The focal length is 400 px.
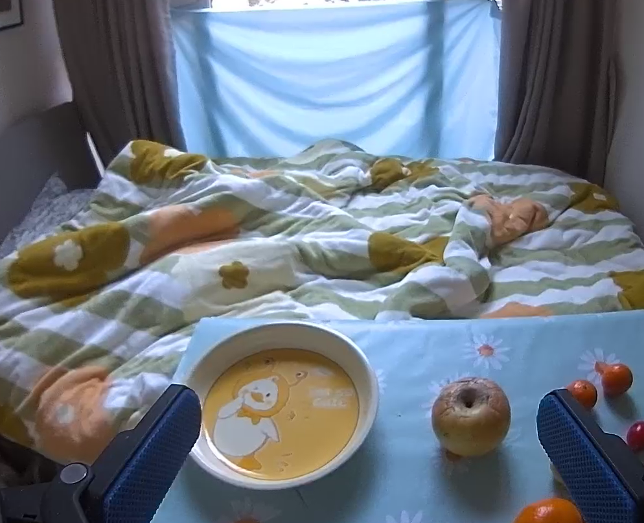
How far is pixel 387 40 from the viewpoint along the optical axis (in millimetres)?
1370

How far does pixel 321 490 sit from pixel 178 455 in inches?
10.45

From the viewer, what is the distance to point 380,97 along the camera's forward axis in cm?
149.8

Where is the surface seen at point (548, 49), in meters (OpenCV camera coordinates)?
(0.779, -0.774, 1.112)

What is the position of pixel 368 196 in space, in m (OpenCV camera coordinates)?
(0.138, -0.199, 1.195)

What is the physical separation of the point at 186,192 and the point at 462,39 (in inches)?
45.98

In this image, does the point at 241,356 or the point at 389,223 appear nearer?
the point at 241,356

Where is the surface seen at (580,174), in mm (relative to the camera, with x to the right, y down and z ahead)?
(1033, -366, 1345)

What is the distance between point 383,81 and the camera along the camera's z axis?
1.462 metres

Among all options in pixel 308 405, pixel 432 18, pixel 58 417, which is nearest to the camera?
pixel 308 405

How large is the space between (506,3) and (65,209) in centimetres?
167.3

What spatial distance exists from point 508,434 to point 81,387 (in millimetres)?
749

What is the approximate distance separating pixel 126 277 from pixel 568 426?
0.976 metres

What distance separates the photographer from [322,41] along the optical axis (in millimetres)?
1397

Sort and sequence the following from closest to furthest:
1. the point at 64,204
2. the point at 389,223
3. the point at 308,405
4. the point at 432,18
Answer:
the point at 308,405 → the point at 389,223 → the point at 64,204 → the point at 432,18

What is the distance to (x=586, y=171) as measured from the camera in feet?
4.309

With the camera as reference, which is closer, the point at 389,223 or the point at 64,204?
the point at 389,223

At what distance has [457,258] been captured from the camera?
772 mm

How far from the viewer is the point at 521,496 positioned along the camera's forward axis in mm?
277

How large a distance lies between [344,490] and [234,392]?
159 mm

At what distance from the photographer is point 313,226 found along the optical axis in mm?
994

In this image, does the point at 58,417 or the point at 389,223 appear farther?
the point at 389,223

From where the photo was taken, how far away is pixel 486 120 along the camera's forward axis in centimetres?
150.3
